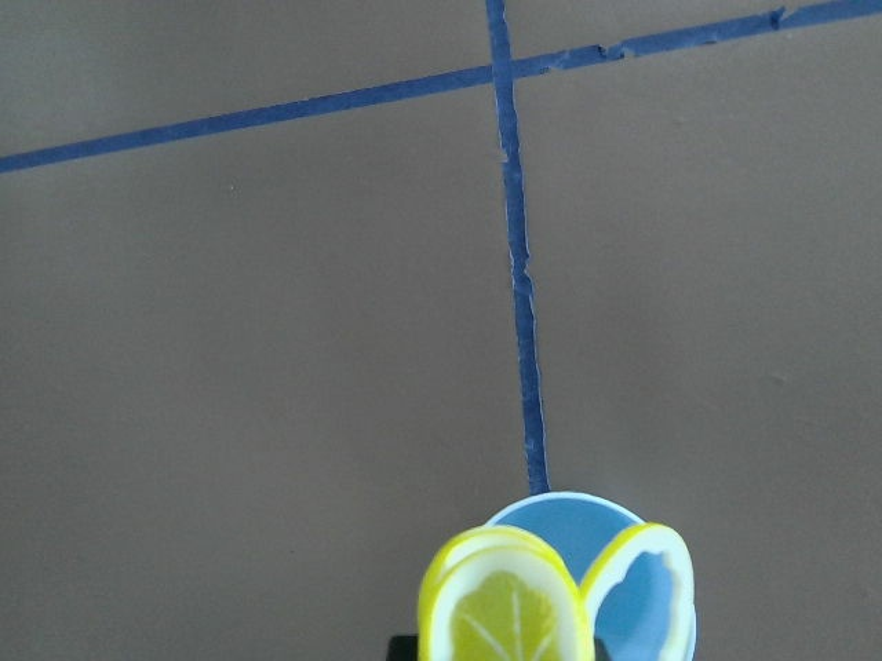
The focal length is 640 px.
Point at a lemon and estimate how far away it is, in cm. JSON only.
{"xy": [506, 605], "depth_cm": 13.0}
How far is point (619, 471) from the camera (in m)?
0.287
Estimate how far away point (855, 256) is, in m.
0.275
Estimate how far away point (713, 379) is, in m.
0.282
